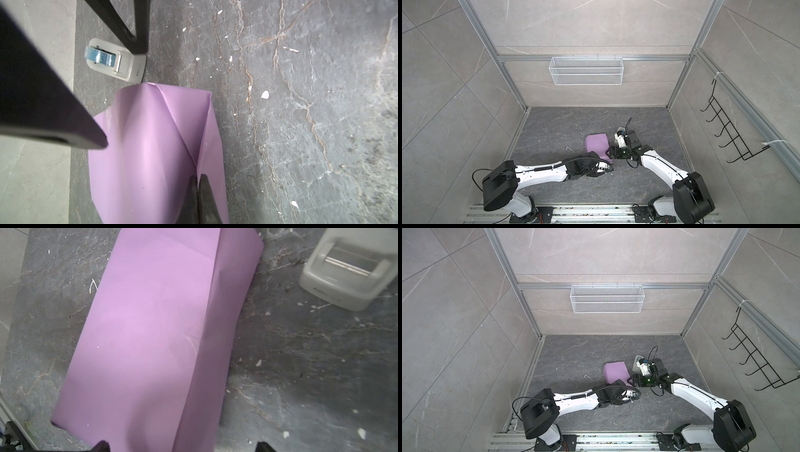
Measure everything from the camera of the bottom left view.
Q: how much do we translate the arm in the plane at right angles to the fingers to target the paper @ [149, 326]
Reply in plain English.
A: 25 mm to the left and 39 mm up, then it's aligned.
